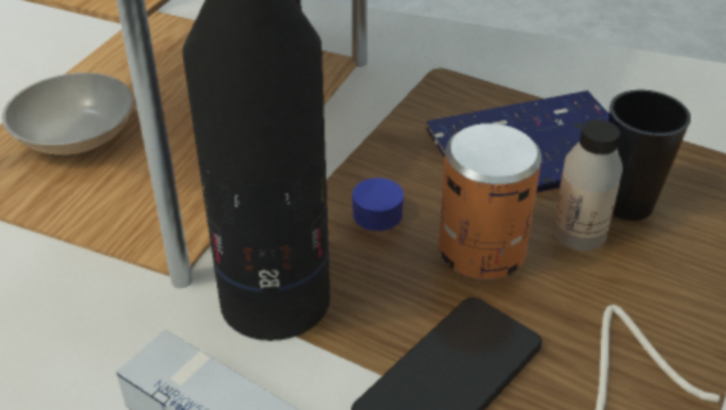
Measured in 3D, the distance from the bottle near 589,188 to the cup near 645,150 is 6.0 cm.
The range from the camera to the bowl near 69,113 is 89.6 cm.
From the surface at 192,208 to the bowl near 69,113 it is 19.7 cm.
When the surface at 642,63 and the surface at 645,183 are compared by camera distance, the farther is the surface at 642,63.
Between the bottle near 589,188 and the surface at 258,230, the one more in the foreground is the surface at 258,230.
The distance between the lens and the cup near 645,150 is 72.7 cm.
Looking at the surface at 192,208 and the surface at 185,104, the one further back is the surface at 185,104.
